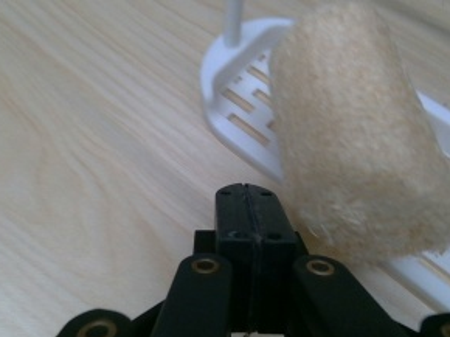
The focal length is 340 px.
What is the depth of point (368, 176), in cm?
10.0
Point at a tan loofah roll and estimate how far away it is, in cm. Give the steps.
Pixel: (354, 138)
Edges: (297, 23), (402, 253)
Span in the image = √((402 − 297)² + (253 − 23)²) = 253 px
Actual span ≈ 8.4 cm
Distance from the camera = focal length × actual span / span in the image = 340 × 8.4 / 253 = 11.3 cm
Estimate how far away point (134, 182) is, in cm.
14.3
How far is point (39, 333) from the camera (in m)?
0.121
